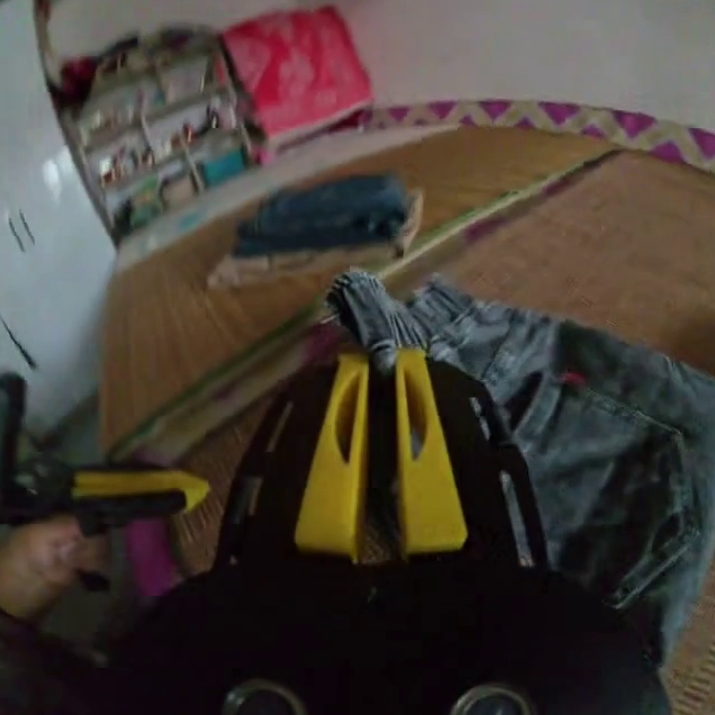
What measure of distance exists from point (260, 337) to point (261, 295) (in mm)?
152

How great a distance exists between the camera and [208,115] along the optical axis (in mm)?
2170

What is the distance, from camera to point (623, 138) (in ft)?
3.551

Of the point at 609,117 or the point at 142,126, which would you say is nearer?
the point at 609,117

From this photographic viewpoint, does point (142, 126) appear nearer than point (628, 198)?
No

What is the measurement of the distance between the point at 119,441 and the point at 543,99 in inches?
95.18

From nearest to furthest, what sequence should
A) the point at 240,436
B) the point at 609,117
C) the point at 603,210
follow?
the point at 240,436 < the point at 603,210 < the point at 609,117

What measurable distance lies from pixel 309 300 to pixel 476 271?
328mm

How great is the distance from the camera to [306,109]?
2.156m

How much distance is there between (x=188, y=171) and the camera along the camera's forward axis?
7.704 ft

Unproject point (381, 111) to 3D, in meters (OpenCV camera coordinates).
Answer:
(0.162, -2.144, 2.304)

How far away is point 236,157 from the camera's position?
247.5 centimetres

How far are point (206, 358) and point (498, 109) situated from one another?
2.239m

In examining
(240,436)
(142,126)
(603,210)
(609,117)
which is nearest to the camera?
(240,436)

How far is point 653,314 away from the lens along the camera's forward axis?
378 mm

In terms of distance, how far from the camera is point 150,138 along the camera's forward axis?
202.7 cm

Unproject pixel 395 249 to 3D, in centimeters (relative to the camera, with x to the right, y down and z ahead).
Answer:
(7.6, -22.7, 64.3)

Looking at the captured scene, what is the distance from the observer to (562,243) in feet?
1.867

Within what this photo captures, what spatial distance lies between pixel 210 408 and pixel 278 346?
0.154 m

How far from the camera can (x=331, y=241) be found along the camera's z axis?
684 millimetres

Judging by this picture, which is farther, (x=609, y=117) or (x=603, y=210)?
(x=609, y=117)

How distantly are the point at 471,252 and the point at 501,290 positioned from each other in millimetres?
148

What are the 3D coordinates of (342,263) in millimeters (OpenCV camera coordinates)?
(-35, -201, 671)
